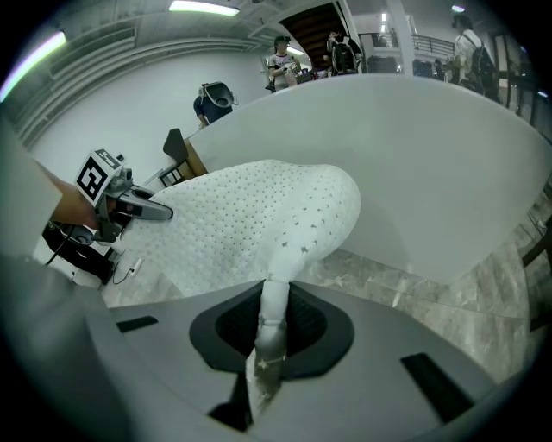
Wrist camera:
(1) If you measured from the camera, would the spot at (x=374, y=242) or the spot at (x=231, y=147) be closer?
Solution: spot at (x=374, y=242)
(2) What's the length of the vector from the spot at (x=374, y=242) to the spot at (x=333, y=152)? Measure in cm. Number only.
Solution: 33.1
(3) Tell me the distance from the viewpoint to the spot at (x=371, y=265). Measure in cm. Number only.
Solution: 43.9
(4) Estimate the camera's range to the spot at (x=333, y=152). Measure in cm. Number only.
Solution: 27.6
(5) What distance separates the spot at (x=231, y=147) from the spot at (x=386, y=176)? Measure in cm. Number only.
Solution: 52.4
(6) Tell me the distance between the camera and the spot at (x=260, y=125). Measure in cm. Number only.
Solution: 32.9
